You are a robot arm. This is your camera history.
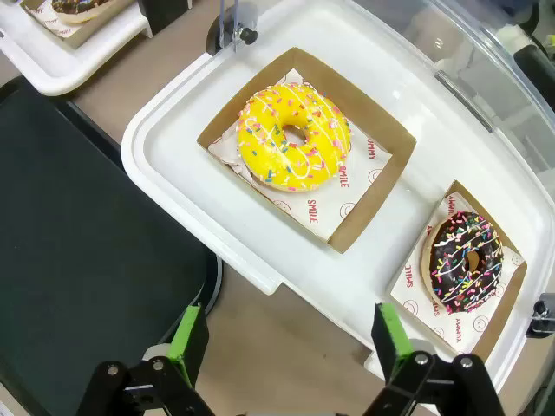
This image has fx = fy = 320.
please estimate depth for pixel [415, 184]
around 9.7 in
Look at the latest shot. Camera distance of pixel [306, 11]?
around 10.5 in
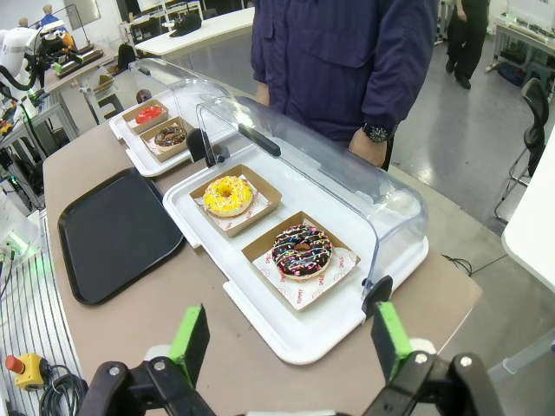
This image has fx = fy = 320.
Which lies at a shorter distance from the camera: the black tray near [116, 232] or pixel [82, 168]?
the black tray near [116, 232]
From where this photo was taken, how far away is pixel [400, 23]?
around 17.9 in
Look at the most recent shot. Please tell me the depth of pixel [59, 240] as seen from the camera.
around 24.4 in
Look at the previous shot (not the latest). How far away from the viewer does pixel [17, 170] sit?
around 10.2 in
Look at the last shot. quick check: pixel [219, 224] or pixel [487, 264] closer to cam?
pixel [219, 224]
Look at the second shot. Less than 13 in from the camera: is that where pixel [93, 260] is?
no
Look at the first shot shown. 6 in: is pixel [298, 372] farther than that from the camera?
yes
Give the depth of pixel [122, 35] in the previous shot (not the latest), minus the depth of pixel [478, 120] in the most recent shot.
-64.5 in
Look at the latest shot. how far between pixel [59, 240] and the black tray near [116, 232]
around 6.7 in
